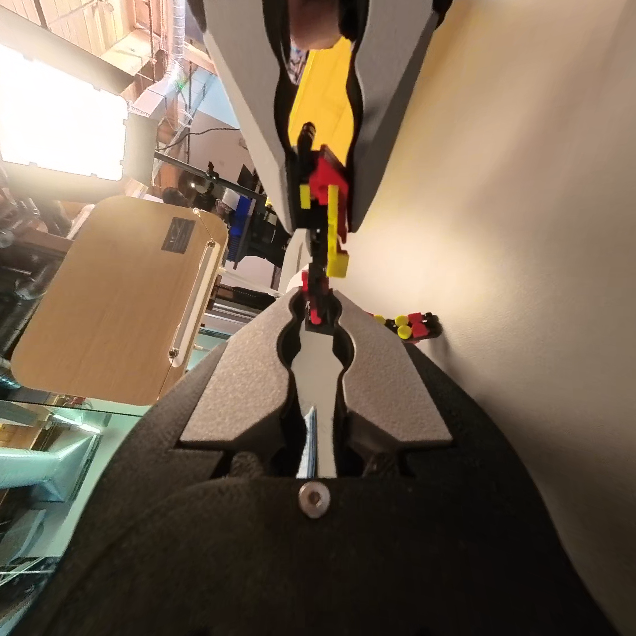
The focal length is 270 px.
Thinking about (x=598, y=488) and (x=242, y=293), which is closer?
(x=598, y=488)

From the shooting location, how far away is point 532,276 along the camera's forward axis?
0.115 meters

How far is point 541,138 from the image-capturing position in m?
0.129

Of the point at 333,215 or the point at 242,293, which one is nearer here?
the point at 333,215

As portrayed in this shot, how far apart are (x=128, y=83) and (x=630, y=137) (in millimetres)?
948

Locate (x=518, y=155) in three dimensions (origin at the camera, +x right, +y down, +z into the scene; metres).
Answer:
(0.104, -0.084, 0.139)

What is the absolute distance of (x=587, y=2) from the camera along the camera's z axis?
127mm

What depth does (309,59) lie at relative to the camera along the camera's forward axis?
0.933 feet

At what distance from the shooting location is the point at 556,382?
0.320ft

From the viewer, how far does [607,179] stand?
100 millimetres

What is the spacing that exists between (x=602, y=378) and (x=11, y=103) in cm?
93.4

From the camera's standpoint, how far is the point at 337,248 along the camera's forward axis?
10.0 cm

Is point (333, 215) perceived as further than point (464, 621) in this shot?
Yes

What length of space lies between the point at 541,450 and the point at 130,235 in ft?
1.893

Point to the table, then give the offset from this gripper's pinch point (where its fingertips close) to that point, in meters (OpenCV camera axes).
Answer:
[516, 241], offset (0.094, -0.021, -0.026)

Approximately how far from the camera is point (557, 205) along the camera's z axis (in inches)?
4.50

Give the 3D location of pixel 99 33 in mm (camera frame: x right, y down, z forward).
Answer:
(-3058, -3971, 3730)

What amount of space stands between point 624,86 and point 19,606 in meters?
7.234
